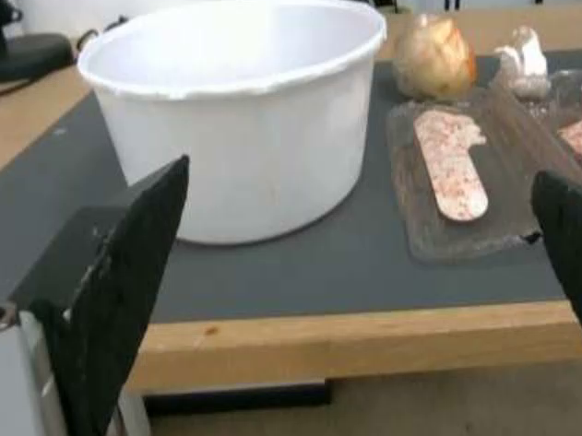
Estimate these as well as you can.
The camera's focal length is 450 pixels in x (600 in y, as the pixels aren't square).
true distance the tan ball @ (433, 56) to the tissue wad @ (523, 59) (millimetres) ... 101
depth to the tan ball @ (433, 56) (millimetres) ... 431
depth reading for the tissue wad @ (523, 59) (millimetres) ... 442
the surface at (442, 388) camera range (millimetres) ... 1220
the surface at (128, 98) minus the surface at (92, 274) depth (millimetres) ... 169
viewer distance to the surface at (86, 259) (millimetres) ... 89
the surface at (20, 434) distance from the surface at (92, 274) (millimetres) ... 26
